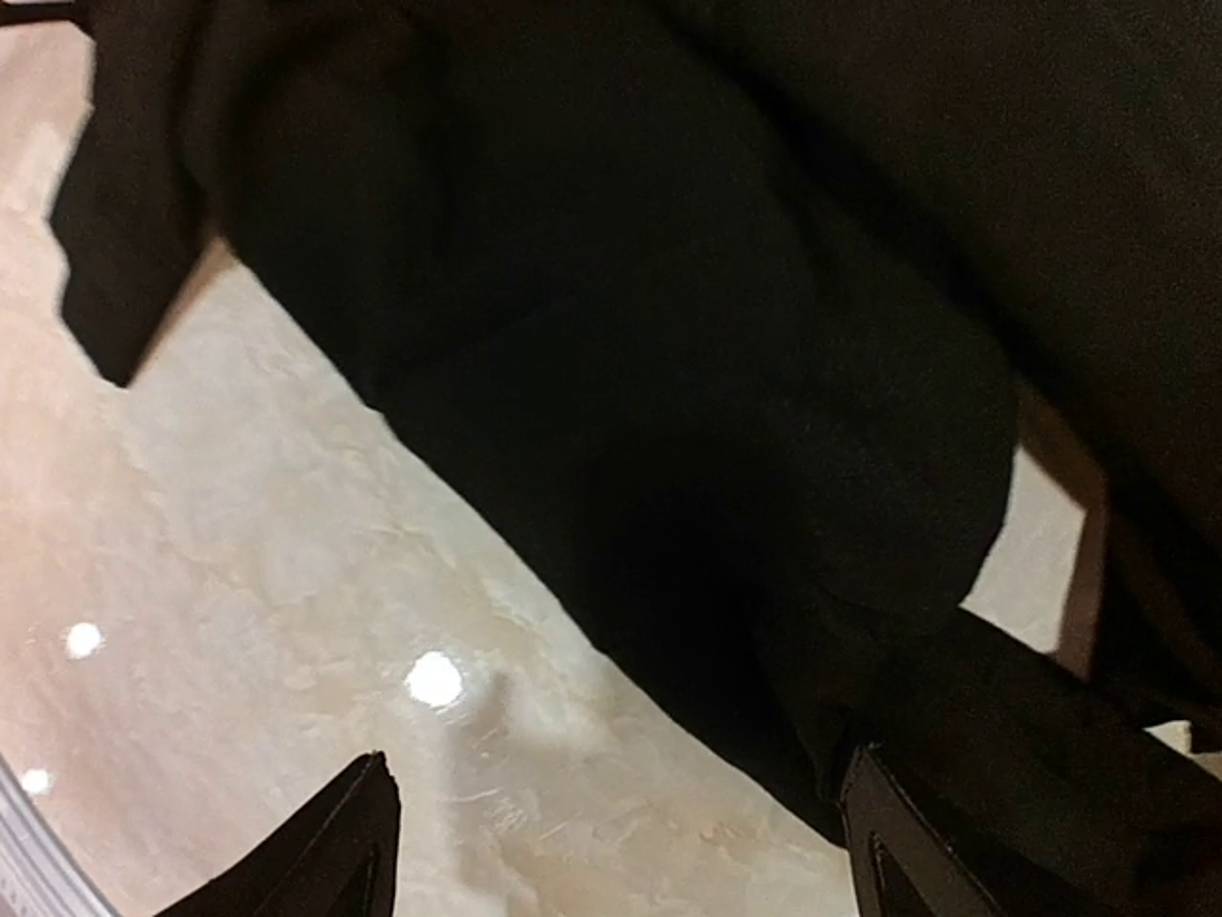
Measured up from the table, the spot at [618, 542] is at 22 mm.
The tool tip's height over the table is 71 mm.
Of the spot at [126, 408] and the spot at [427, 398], the spot at [427, 398] is higher.
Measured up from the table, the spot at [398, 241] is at 31 mm.
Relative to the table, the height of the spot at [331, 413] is 0 mm.
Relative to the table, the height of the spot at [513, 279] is 27 mm.
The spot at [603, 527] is 22 mm above the table.
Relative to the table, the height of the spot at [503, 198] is 27 mm.
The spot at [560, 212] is 26 mm above the table.
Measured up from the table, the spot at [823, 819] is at 16 mm.
